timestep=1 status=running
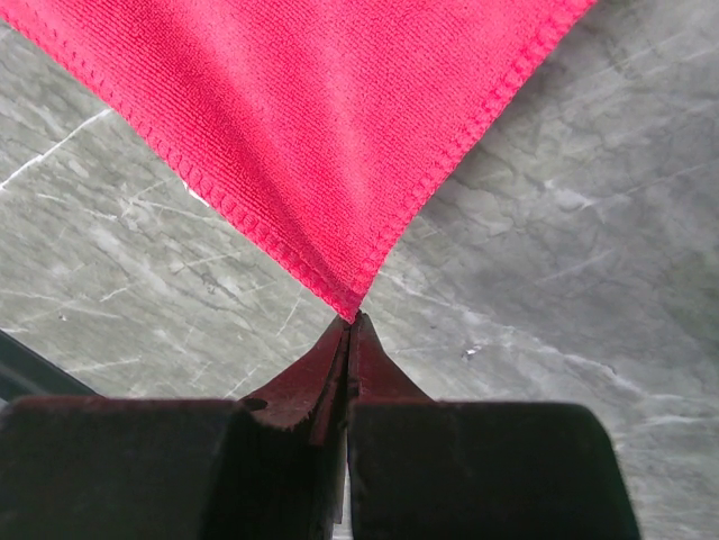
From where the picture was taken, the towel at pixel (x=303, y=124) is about 0.133 m away.
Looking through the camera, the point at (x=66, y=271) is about 0.253 m away.
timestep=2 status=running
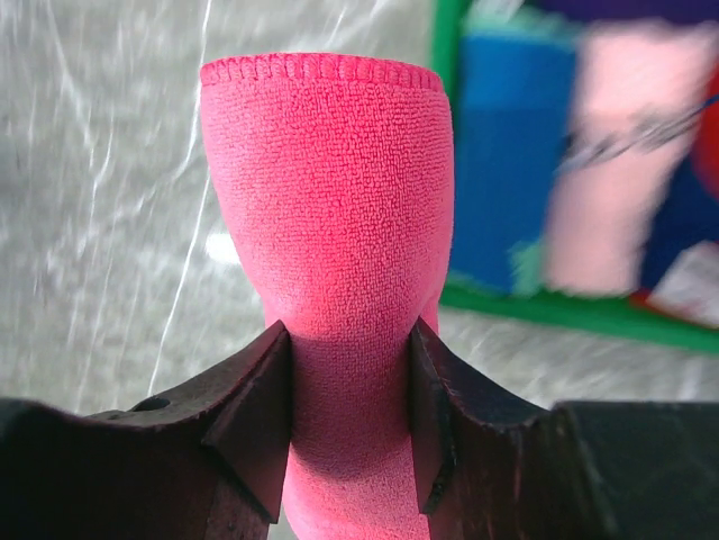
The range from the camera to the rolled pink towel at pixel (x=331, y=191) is 0.104 m.
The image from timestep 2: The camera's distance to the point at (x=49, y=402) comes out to 0.497 m.
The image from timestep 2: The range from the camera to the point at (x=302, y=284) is 0.112 m.
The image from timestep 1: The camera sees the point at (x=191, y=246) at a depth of 0.212 m.
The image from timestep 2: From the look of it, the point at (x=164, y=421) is 0.059 m from the camera.
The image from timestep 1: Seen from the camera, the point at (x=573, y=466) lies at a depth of 0.031 m.
